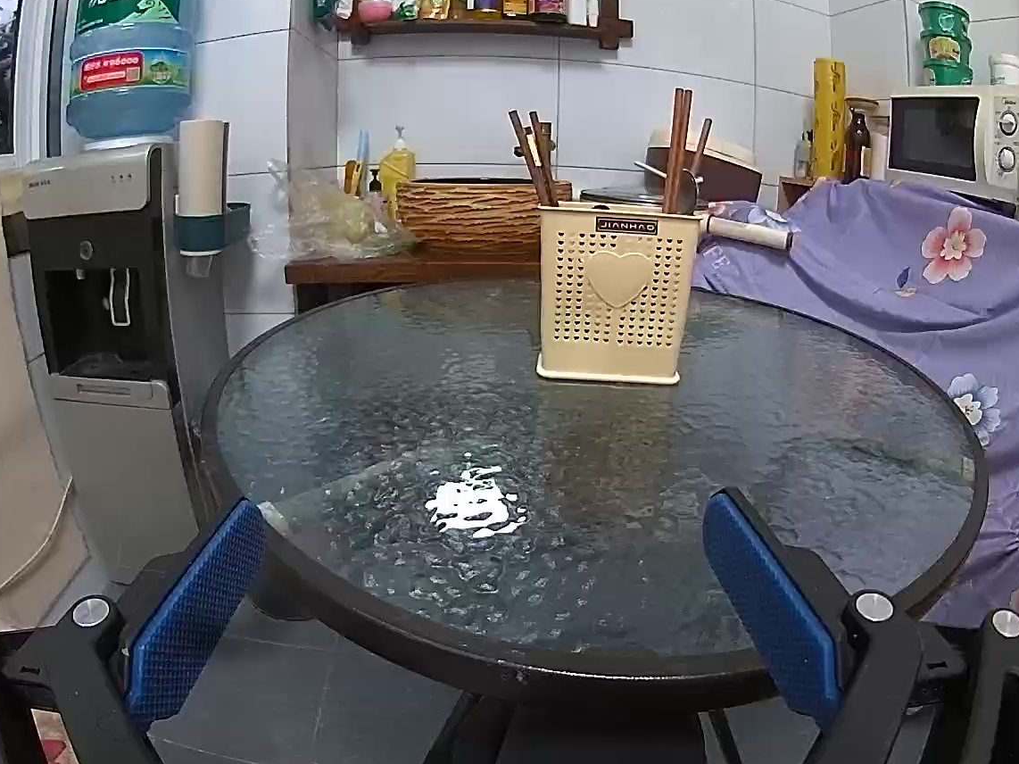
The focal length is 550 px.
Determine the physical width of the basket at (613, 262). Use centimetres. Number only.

13

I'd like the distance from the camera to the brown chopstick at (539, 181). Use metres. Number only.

0.49

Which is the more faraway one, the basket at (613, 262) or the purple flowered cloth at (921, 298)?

purple flowered cloth

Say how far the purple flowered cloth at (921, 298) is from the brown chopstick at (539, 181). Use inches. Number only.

32

